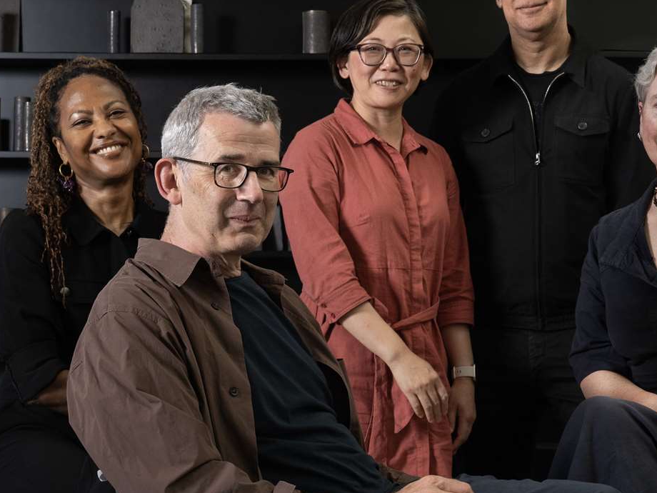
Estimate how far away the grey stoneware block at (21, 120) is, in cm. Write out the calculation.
Edges: (23, 96), (20, 151)
Real span: about 20.5 cm
Apparent span = sqrt((23 - 20)^2 + (151 - 96)^2) = 55 px
Focal length: about 1000 px
Distance from the camera = focal length * real span / apparent span = 1000 * 20.5 / 55 = 372.7 cm
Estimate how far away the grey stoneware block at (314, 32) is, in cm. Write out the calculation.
Edges: (316, 9), (316, 54)
Real span: about 16.5 cm
Apparent span = 54 - 9 = 45 px
Distance from the camera = focal length * real span / apparent span = 1000 * 16.5 / 45 = 366.7 cm
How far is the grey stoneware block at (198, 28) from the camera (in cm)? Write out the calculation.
Edges: (197, 2), (197, 53)
Real span: about 19.4 cm
Apparent span = 53 - 2 = 51 px
Distance from the camera = focal length * real span / apparent span = 1000 * 19.4 / 51 = 380.4 cm
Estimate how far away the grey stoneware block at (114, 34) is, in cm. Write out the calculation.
Edges: (115, 9), (115, 53)
Real span: about 16.6 cm
Apparent span = 53 - 9 = 44 px
Distance from the camera = focal length * real span / apparent span = 1000 * 16.6 / 44 = 377.3 cm
